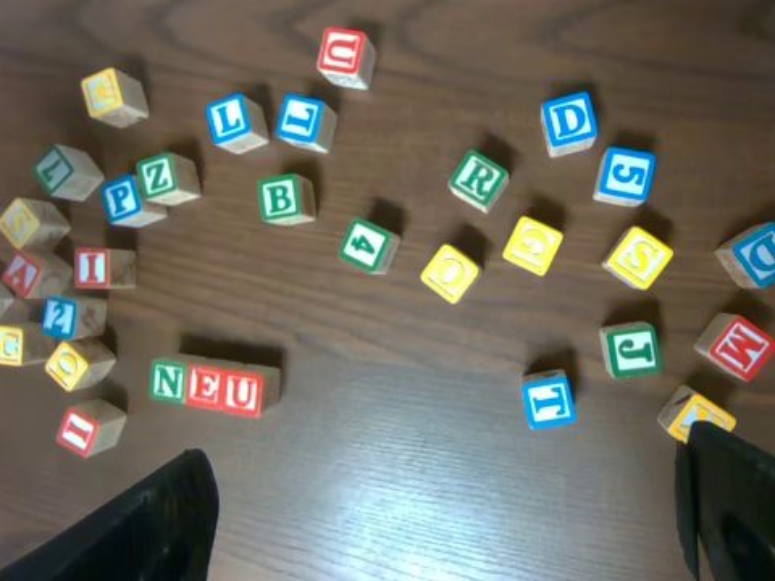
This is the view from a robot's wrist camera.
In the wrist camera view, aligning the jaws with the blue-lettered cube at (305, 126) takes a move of 91 millimeters left and 22 millimeters up.
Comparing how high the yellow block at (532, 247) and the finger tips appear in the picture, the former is higher.
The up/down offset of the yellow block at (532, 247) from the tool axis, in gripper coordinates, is 46 millimeters down.
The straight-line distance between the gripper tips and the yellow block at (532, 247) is 261 millimeters.
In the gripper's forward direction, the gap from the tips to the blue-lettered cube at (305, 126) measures 307 millimeters.
